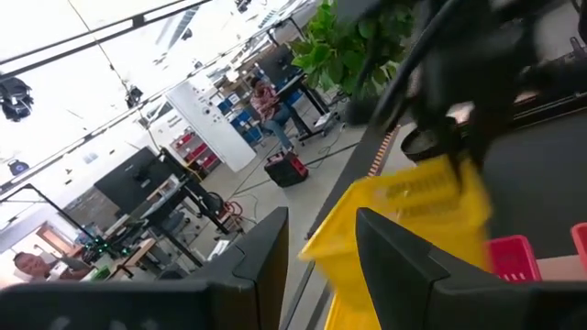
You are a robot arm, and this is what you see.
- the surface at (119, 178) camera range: 2968 millimeters.
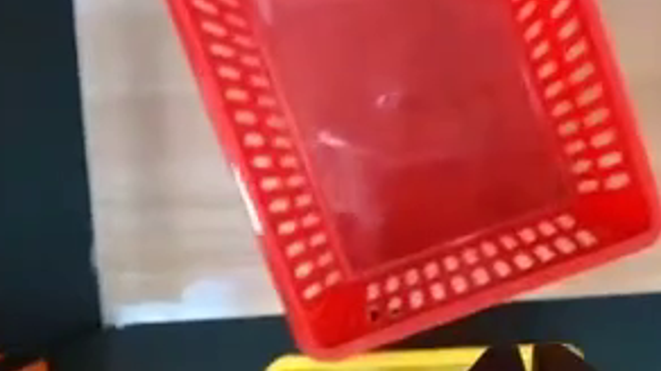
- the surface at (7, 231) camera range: 333 millimeters.
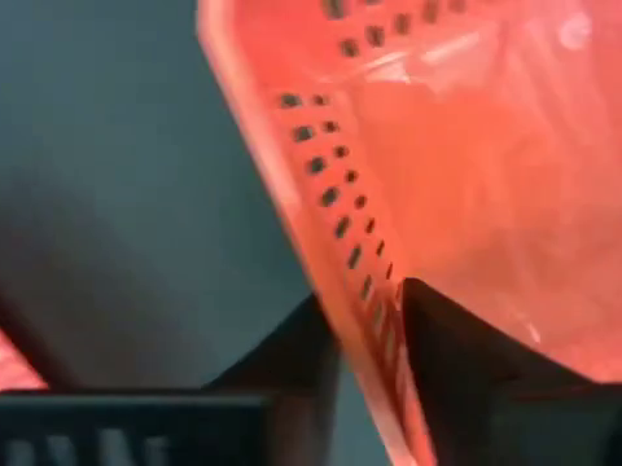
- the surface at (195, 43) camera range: 126 millimeters.
